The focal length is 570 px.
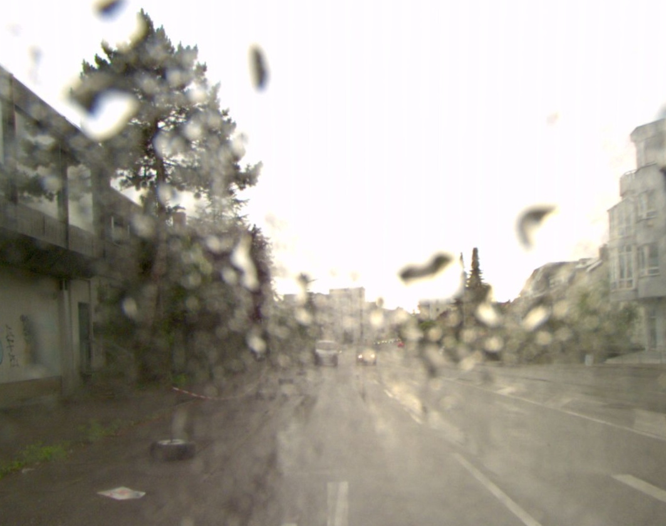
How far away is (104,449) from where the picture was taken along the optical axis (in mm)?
9047

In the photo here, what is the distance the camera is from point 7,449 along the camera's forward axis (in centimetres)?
846

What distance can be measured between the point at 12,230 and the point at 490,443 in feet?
35.5

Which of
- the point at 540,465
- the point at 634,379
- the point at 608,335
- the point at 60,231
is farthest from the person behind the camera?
the point at 608,335

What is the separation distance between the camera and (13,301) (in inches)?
579

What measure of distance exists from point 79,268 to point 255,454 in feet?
32.8

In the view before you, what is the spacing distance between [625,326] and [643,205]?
10.9 metres

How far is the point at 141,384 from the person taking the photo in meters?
18.9

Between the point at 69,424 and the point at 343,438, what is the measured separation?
567 cm

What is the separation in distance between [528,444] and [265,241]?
23629 millimetres

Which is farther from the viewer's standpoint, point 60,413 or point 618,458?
point 60,413

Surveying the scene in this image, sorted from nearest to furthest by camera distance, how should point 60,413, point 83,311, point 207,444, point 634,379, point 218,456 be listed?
1. point 218,456
2. point 207,444
3. point 60,413
4. point 83,311
5. point 634,379

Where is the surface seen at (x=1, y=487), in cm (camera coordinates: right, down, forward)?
(-399, 270, 652)

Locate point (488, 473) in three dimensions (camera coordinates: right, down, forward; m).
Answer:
(1.98, 2.69, 6.92)

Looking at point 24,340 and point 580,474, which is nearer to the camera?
point 580,474

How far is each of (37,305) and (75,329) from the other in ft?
5.82

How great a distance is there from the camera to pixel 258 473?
733 cm

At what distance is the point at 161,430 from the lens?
11237 millimetres

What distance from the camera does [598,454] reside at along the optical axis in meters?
7.69

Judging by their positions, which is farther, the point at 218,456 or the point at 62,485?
the point at 218,456

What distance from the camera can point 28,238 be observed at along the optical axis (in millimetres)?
13247

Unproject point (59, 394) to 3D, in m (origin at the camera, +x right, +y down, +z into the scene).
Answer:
(-8.08, 3.92, 16.48)

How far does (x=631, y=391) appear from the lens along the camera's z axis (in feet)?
53.4
